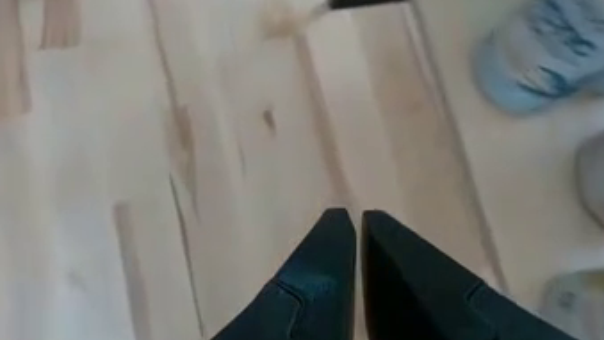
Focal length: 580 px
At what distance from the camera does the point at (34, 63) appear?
approximately 17.1 inches
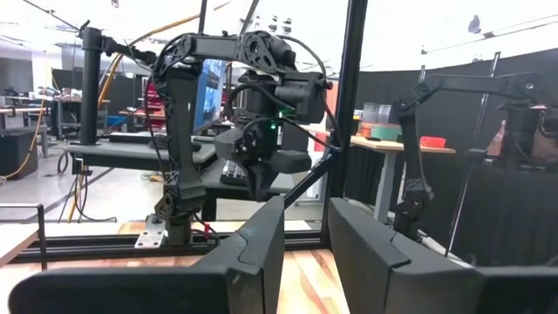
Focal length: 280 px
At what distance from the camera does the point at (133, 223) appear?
approximately 28.7 inches
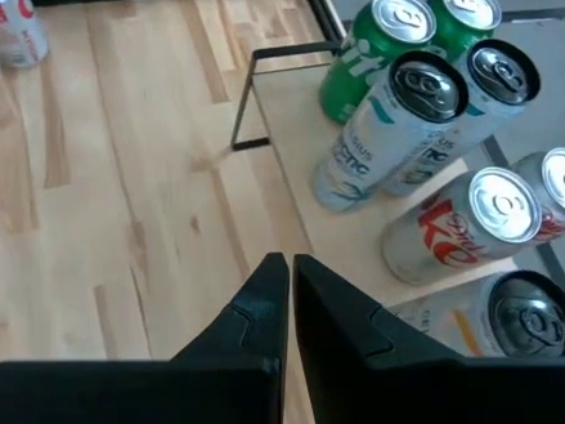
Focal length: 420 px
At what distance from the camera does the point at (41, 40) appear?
approximately 20.0 inches
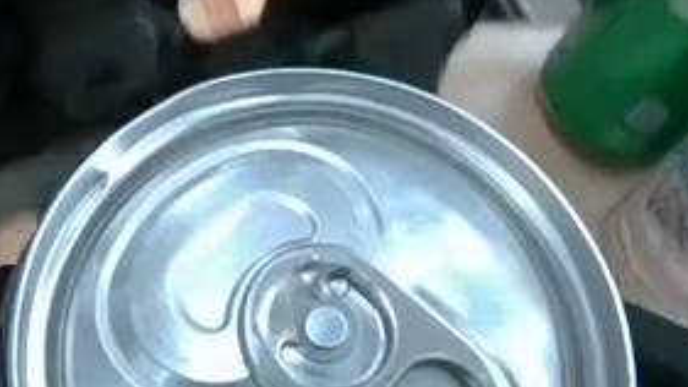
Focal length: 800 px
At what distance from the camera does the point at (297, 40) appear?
approximately 6.2 inches
